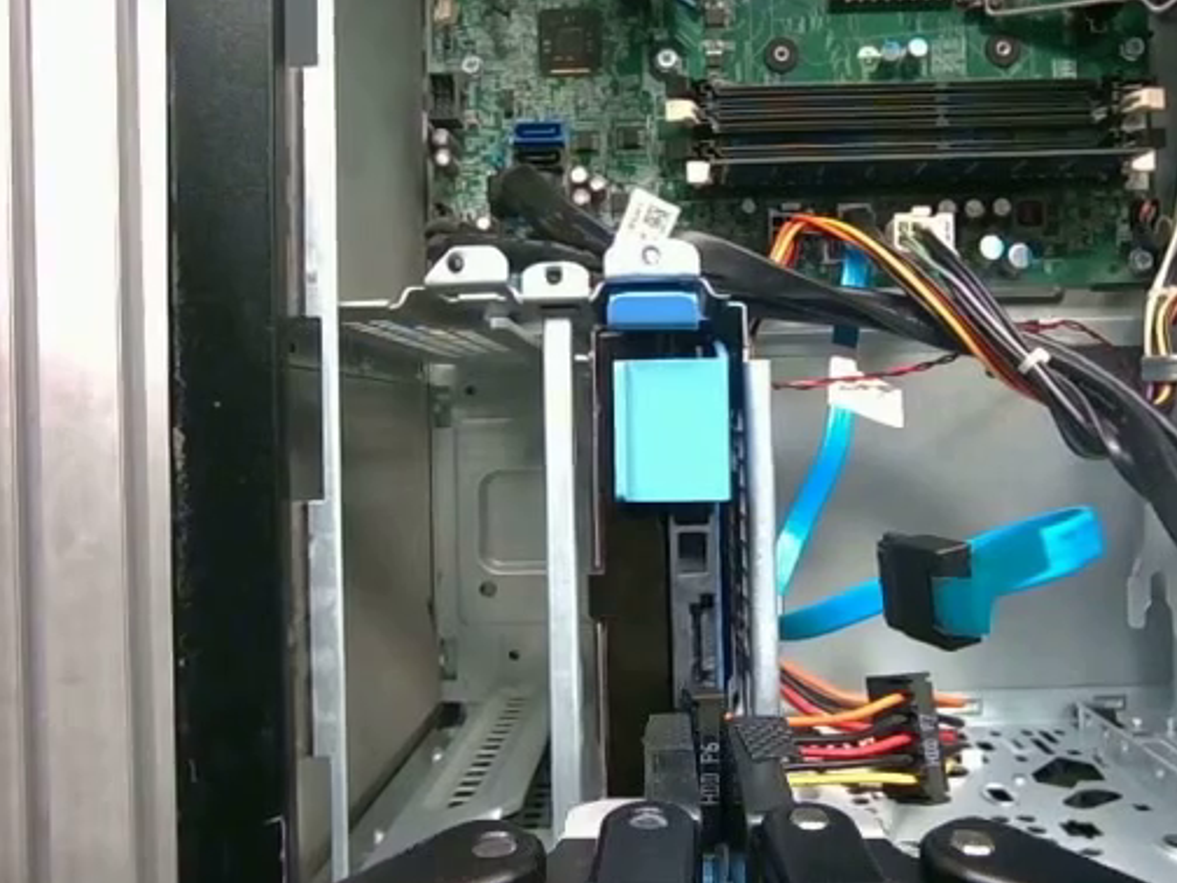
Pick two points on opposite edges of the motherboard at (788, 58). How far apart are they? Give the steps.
True size ≈ 24.3 cm
Edges: (430, 58), (1150, 58)
Apparent size = 1150 - 430 = 720 px
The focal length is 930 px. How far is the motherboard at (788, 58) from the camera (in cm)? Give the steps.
Depth = focal length * true size / apparent size = 930 * 24.3 / 720 = 31.4 cm
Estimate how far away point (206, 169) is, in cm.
15.5
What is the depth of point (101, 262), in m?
0.334
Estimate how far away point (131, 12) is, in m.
0.337
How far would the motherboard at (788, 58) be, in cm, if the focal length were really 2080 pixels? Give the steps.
Depth = focal length * true size / apparent size = 2080 * 24.3 / 720 = 70.2 cm
